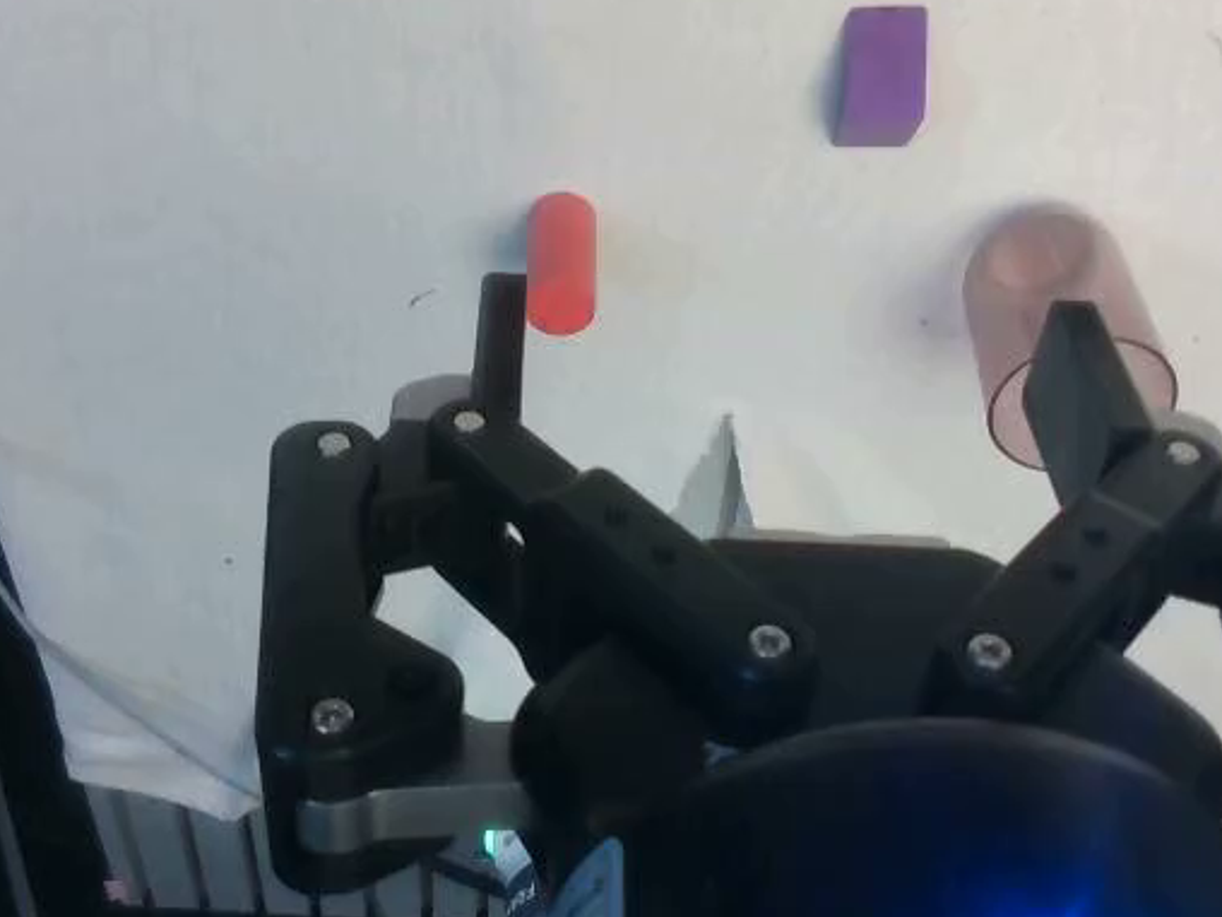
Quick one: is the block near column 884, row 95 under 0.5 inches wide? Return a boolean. false
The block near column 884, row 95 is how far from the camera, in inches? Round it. 21 inches
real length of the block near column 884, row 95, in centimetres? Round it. 5 centimetres
